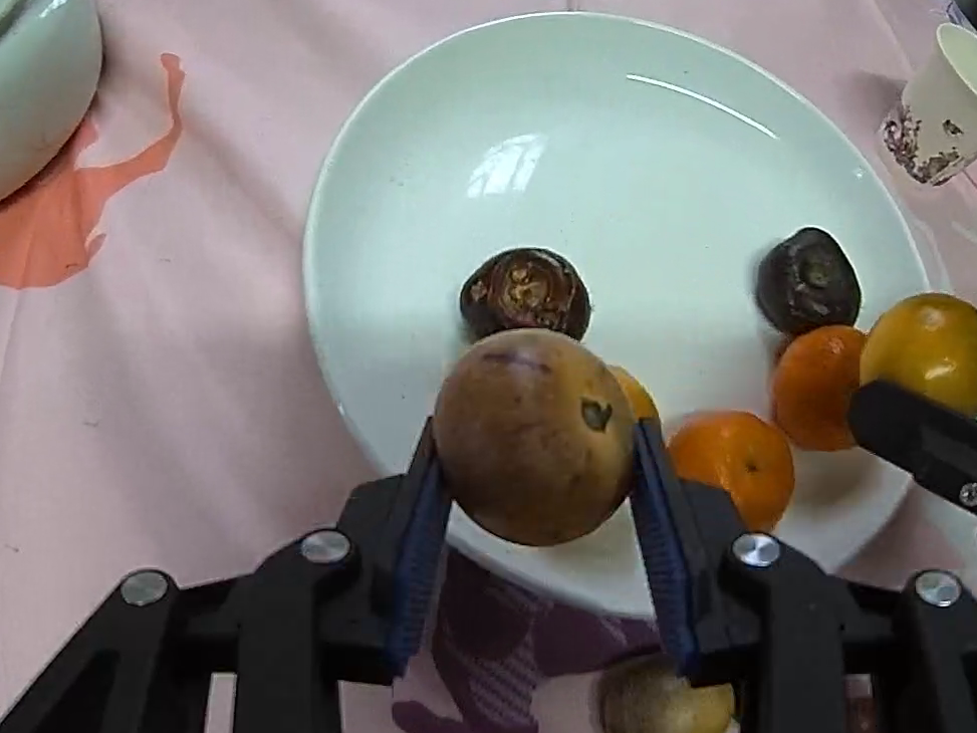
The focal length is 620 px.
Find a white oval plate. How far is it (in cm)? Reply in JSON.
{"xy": [641, 152], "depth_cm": 27.2}
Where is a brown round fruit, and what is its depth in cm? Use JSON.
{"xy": [529, 419], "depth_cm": 9.9}
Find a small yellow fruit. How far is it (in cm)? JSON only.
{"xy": [931, 346], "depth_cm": 13.2}
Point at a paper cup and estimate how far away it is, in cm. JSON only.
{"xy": [965, 101], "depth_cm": 24.8}
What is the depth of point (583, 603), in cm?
15.2
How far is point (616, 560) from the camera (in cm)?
17.8
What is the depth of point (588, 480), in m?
0.100
